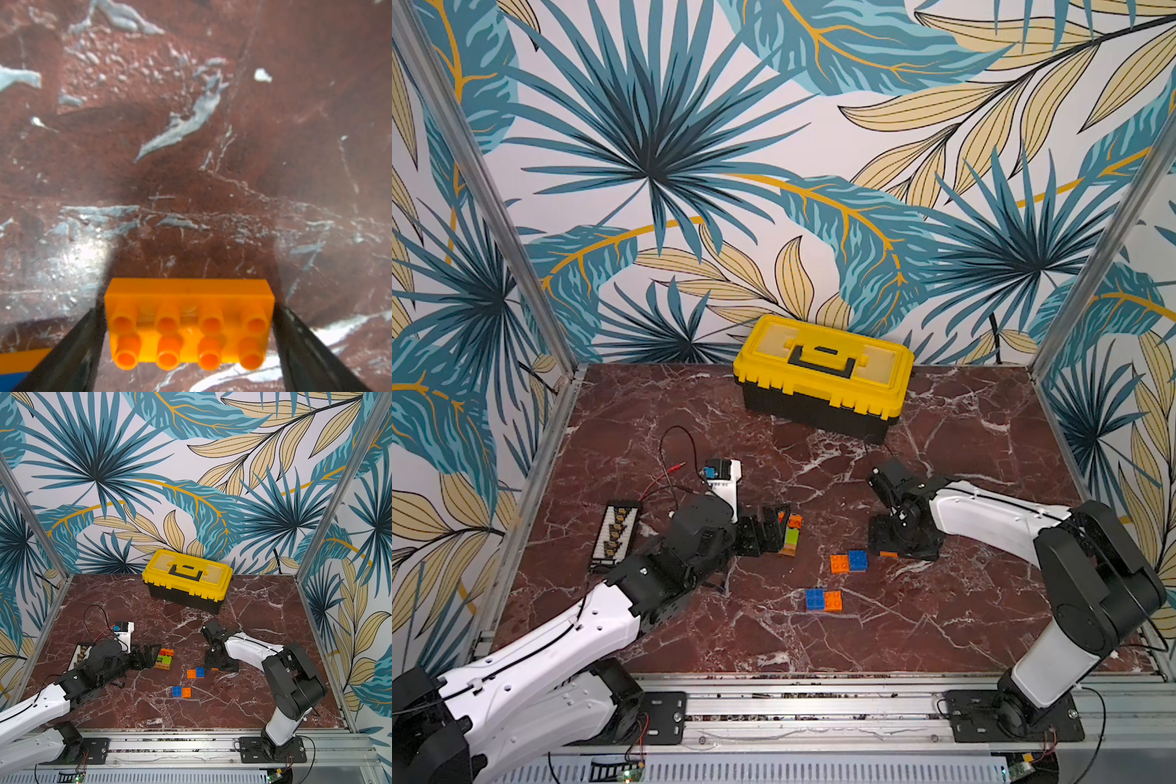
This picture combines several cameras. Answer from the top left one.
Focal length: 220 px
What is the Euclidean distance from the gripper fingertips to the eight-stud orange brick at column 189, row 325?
I'd put it at 1.2cm.
